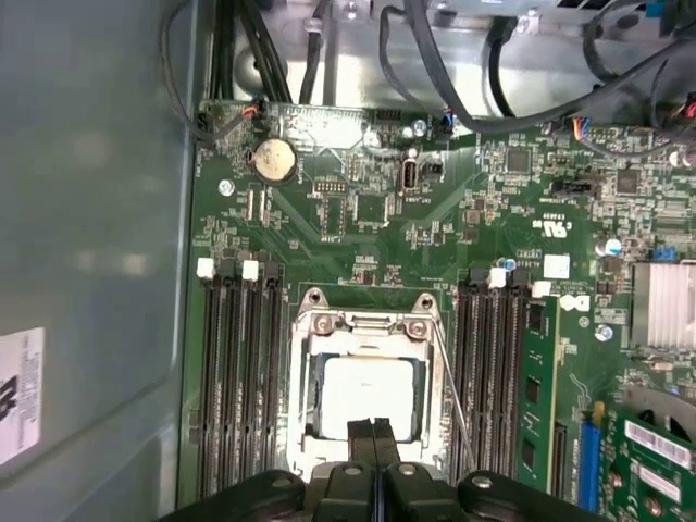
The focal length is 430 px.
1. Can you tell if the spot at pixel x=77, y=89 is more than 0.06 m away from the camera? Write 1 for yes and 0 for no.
1
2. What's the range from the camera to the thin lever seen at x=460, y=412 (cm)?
21.3
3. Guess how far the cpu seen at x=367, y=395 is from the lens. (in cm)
20.6
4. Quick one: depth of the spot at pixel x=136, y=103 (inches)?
6.2
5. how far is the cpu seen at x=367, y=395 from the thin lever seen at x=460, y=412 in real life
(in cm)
4.8
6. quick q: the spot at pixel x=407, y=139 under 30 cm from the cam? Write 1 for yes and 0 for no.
1
